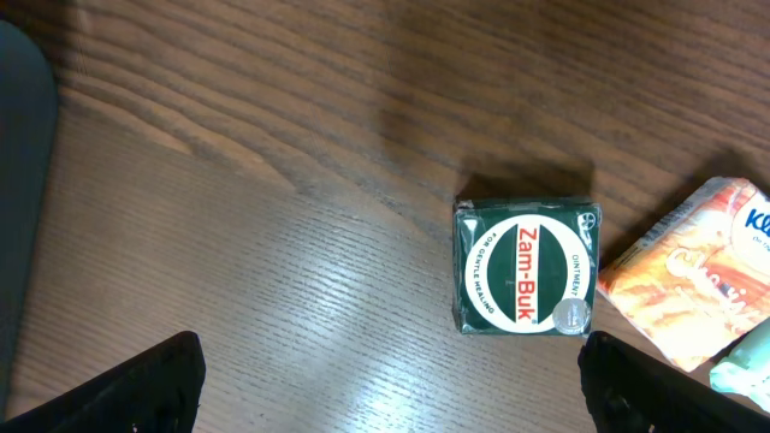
Relative to the gripper, the orange packet located at (686, 284) is on the right.
Horizontally, the dark green square Zam-Buk box located at (525, 239) is offset from the gripper to the right.
Only counting the approach direction, the orange packet located at (686, 284) is forward of the fingertip plane by 0.067 m.
